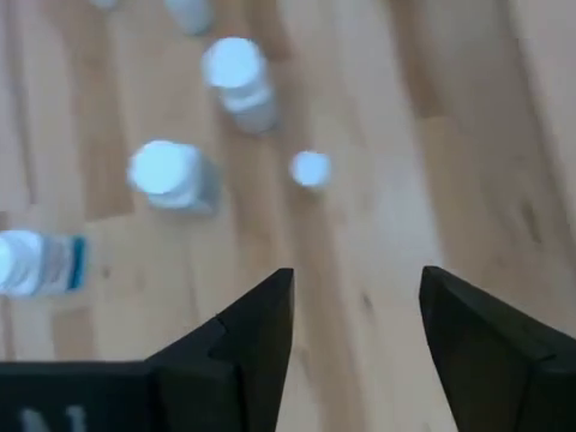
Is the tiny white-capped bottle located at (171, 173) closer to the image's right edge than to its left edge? no
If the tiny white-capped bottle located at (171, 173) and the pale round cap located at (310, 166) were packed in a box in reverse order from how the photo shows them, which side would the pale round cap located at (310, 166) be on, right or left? left
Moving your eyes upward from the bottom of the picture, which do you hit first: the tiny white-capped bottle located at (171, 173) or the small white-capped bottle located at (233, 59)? the tiny white-capped bottle
